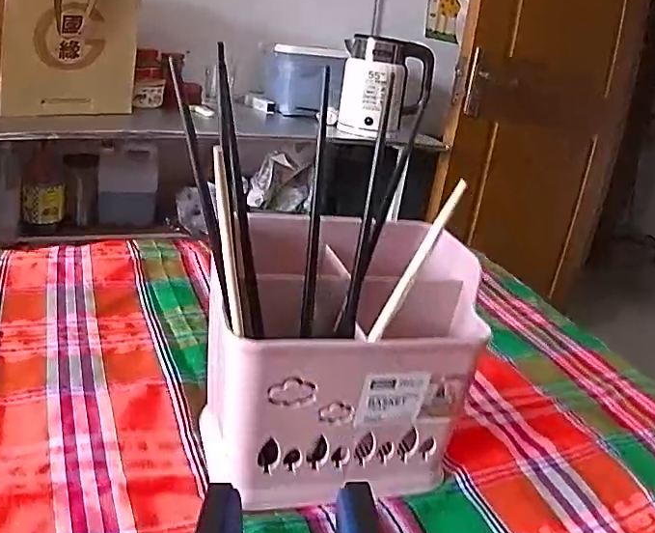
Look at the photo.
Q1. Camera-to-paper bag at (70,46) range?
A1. 3.8 ft

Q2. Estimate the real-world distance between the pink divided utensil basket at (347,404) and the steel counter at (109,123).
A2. 3.5 ft

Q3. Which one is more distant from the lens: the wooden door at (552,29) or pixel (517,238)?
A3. Pixel (517,238)

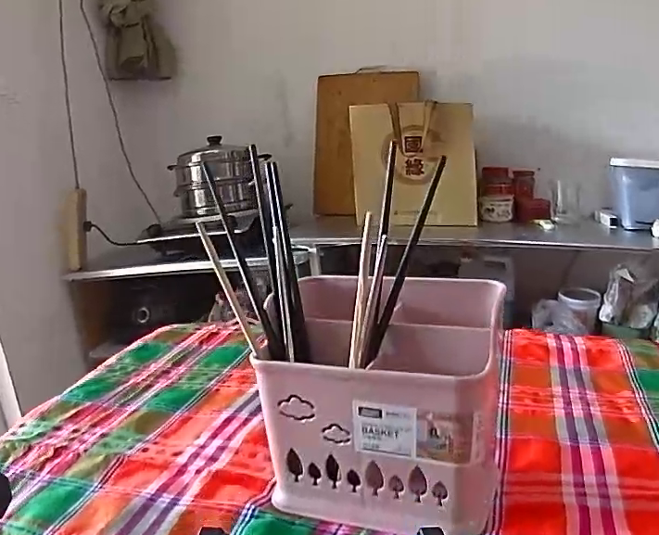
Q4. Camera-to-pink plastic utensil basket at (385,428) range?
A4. 1.0 ft

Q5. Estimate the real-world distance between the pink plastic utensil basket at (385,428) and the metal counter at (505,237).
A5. 3.4 ft

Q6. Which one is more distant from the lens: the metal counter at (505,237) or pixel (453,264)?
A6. Pixel (453,264)

